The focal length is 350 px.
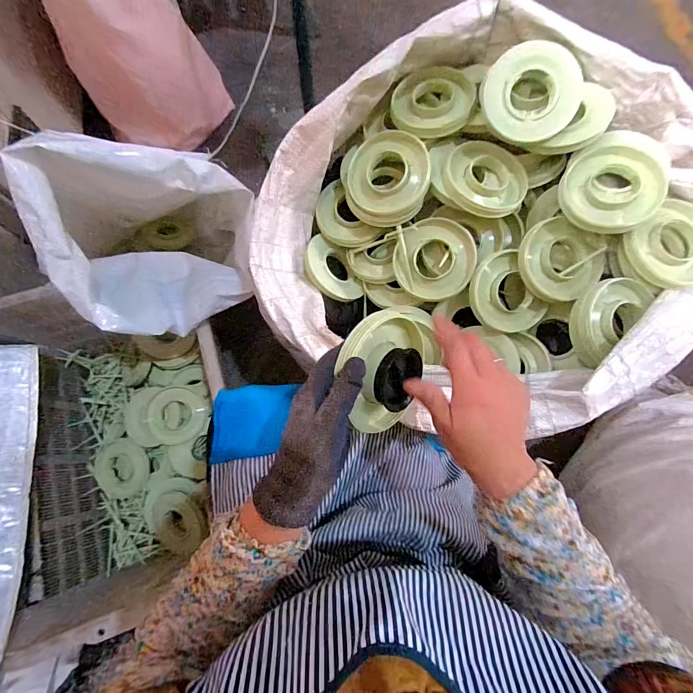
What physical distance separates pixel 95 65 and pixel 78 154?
2.241ft

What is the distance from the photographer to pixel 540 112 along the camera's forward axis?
1.667ft

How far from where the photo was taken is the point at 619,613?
28.4 centimetres

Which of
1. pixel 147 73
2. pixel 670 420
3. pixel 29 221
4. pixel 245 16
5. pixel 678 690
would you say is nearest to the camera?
pixel 678 690

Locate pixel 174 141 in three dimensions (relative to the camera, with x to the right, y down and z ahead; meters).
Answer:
(-0.582, -0.695, 1.170)

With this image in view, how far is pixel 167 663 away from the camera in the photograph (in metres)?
0.271

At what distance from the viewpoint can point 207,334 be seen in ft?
2.197

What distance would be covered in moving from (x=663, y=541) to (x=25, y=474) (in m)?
1.011

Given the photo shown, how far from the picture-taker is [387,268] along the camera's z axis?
0.611 meters

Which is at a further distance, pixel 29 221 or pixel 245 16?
pixel 245 16

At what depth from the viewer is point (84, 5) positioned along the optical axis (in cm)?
75.0

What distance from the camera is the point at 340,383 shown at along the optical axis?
307mm

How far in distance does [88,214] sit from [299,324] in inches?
25.90

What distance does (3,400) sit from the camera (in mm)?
658

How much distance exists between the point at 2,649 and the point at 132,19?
48.99 inches

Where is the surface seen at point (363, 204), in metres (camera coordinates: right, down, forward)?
(0.029, -0.235, 0.572)

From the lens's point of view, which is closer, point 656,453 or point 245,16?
point 656,453

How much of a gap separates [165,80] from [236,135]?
0.344 m

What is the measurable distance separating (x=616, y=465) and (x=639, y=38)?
7.296 feet

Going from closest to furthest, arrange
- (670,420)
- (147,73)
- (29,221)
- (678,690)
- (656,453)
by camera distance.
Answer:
1. (678,690)
2. (29,221)
3. (656,453)
4. (670,420)
5. (147,73)

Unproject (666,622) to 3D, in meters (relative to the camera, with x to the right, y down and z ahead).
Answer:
(0.355, 0.306, 0.383)

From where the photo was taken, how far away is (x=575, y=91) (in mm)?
489
